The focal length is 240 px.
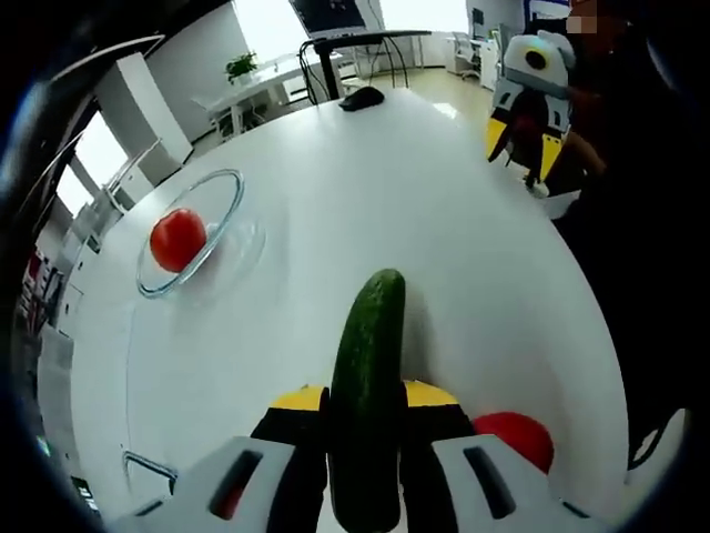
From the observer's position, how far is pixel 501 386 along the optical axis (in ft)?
0.424

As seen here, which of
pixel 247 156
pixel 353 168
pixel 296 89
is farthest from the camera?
pixel 296 89

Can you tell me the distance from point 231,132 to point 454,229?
2.332m

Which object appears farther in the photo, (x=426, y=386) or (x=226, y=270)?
(x=226, y=270)

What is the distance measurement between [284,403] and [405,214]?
19.1 cm

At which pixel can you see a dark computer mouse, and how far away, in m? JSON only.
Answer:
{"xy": [363, 98], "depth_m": 0.386}

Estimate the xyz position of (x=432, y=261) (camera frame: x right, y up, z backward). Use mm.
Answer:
(58, 8, -191)

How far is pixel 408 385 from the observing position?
0.100 meters

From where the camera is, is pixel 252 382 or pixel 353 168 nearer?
pixel 252 382

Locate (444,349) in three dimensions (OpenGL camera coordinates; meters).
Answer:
(0.058, -0.055, -0.153)

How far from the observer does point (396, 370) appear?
0.102m

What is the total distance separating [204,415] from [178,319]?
4.79 inches

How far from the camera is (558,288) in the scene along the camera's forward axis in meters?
0.153

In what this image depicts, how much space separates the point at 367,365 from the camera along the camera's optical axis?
98 mm

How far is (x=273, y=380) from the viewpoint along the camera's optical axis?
162mm

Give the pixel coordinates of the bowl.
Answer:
[227, 211]

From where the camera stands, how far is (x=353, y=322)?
0.377ft

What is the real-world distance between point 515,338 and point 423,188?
0.575ft

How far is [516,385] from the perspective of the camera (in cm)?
12.7
